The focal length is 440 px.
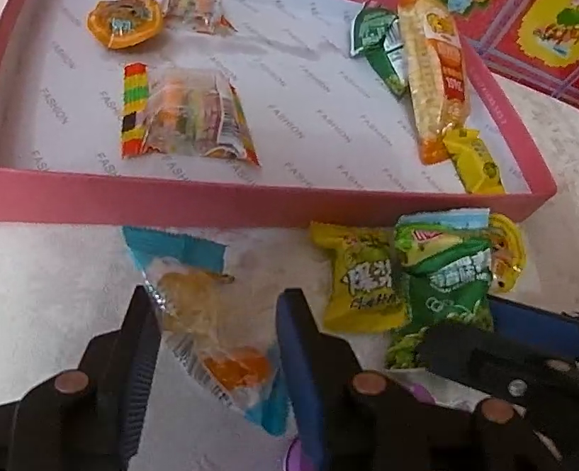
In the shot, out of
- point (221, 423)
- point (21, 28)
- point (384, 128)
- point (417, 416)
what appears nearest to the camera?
point (417, 416)

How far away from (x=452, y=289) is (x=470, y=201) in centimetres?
4.4

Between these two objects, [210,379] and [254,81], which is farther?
[254,81]

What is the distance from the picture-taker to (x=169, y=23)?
20.4 centimetres

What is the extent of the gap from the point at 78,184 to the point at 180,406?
0.07m

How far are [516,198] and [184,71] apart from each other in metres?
0.17

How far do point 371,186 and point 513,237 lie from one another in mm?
77

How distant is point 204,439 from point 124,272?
0.06 meters

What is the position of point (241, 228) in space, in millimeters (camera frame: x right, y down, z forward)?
(-18, -3, 162)

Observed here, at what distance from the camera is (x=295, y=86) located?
0.711 ft

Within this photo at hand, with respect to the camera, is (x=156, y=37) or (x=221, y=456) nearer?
(x=221, y=456)

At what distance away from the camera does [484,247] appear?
0.527 feet

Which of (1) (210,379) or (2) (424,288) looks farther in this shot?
(2) (424,288)

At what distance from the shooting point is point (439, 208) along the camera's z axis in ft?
0.57

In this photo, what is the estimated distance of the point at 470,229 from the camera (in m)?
0.17

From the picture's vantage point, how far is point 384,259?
0.521 feet

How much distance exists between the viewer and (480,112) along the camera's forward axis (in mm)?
263

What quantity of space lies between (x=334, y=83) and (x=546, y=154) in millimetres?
198

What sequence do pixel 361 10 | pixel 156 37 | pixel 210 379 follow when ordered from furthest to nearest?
pixel 361 10, pixel 156 37, pixel 210 379

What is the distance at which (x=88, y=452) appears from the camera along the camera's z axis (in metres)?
0.06

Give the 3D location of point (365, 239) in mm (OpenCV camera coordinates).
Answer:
(29, 2, 163)

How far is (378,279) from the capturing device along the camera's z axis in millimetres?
154

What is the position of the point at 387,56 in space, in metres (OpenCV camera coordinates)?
(0.062, -0.105, 0.240)
